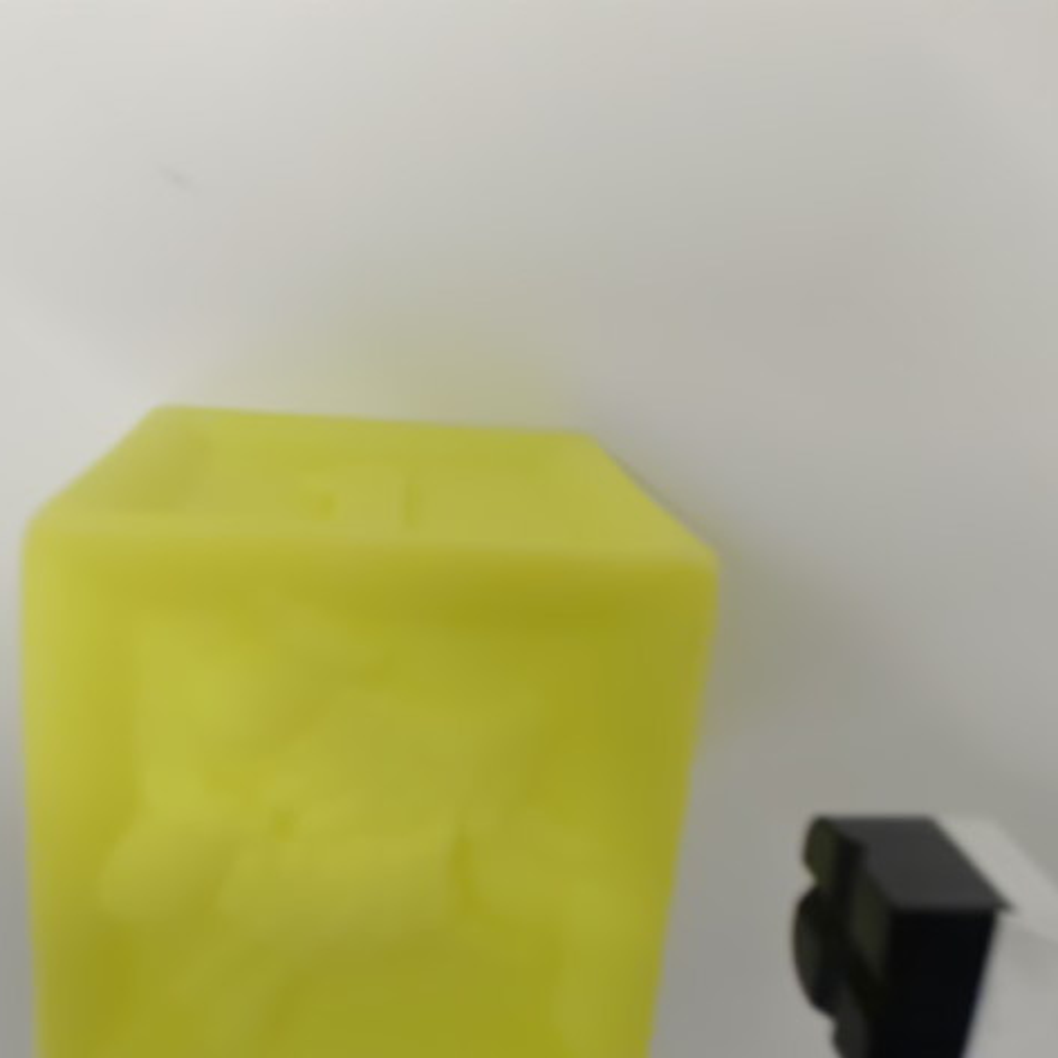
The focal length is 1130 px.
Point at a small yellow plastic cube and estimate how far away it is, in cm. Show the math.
Location: (364, 673)
Edge pixels: (28, 743), (691, 743)
Span in pixels = 691 − 28 = 663 px
Actual span ≈ 5.6 cm
Depth = focal length × actual span / span in pixels = 1130 × 5.6 / 663 = 9.5 cm
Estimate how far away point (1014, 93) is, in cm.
13.0
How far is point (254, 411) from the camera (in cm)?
13.9
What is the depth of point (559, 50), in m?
0.129
